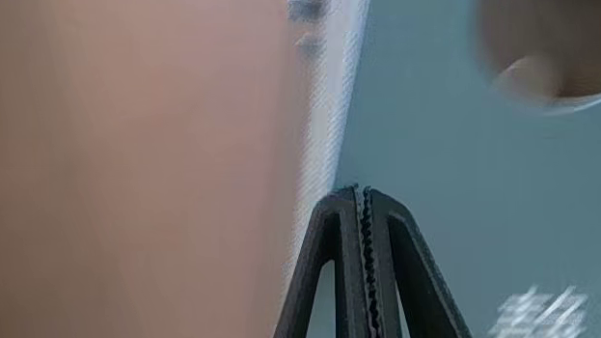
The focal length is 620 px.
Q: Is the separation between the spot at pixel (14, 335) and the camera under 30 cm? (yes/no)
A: No
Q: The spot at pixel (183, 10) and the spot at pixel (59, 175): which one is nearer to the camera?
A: The spot at pixel (183, 10)
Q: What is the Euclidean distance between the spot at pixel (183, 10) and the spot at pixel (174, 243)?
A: 13.6 cm
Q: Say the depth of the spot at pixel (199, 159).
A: 35.3 cm
